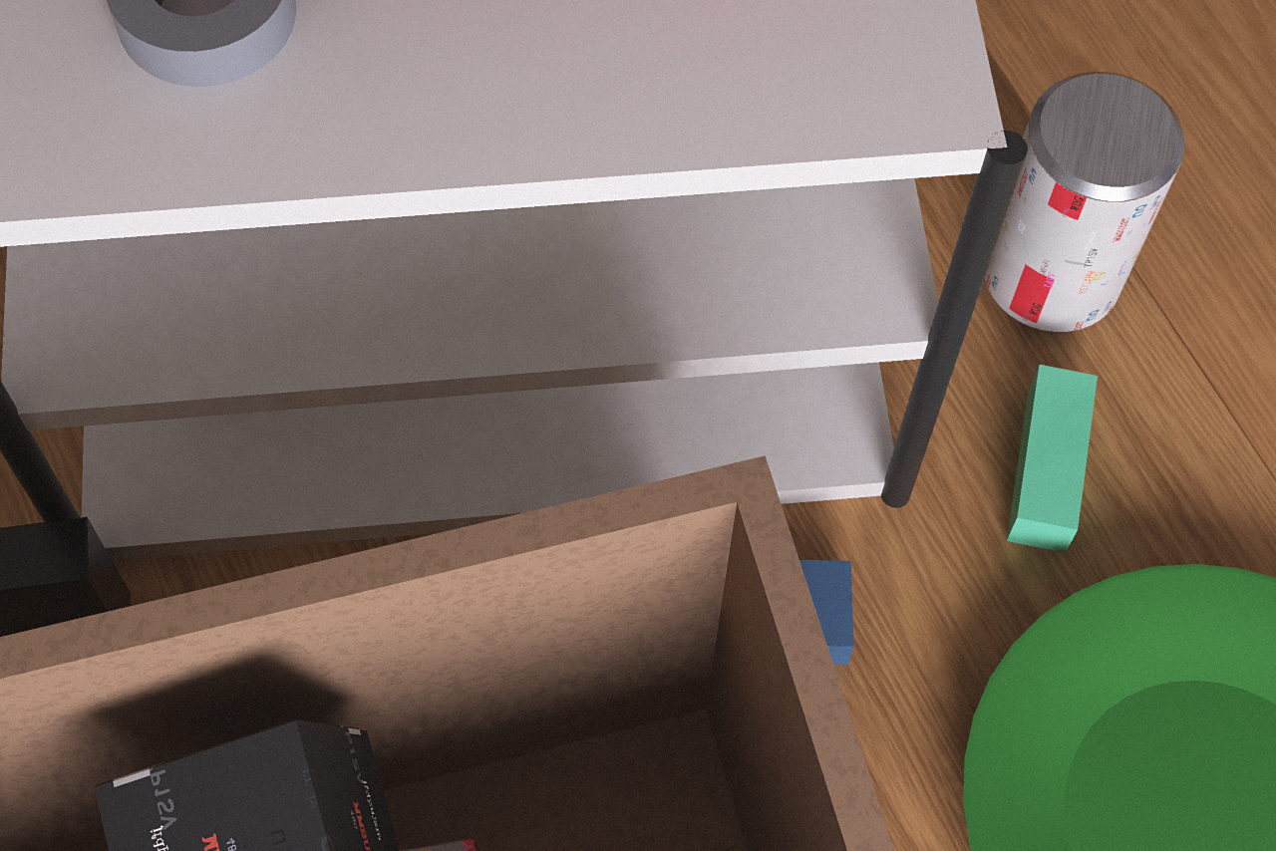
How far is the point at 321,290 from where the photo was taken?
780 millimetres

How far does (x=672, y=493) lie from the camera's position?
0.66 m

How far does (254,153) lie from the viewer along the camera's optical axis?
25.65 inches

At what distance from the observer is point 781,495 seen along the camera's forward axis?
0.90 m

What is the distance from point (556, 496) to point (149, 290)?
20.6 centimetres

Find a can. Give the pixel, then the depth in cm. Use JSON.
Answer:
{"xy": [1084, 199], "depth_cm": 84.1}

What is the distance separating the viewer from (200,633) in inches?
25.23

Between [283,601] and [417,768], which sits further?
[417,768]

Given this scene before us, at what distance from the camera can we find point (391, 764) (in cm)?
81.1

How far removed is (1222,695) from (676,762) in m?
0.24

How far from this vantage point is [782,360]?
0.78 metres

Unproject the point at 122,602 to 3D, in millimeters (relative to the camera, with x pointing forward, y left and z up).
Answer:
(855, 220, -75)

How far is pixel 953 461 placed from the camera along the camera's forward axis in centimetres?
91.4

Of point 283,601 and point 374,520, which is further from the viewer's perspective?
point 374,520

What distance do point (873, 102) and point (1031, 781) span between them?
32.1 cm

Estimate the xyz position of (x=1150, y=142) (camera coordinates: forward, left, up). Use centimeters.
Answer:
(84.6, -21.6, 11.9)

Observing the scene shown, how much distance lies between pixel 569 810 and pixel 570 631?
0.14 meters

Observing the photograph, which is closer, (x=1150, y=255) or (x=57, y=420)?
(x=57, y=420)
